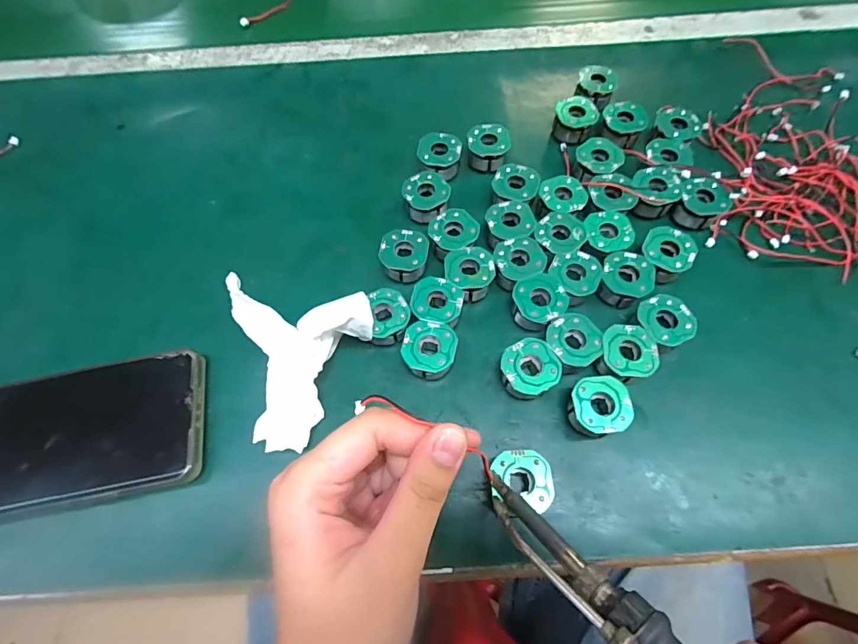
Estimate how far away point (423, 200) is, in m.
0.291
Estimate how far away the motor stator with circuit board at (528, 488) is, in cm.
22.2
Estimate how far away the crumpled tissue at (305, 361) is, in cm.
24.7
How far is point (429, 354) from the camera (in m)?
0.244
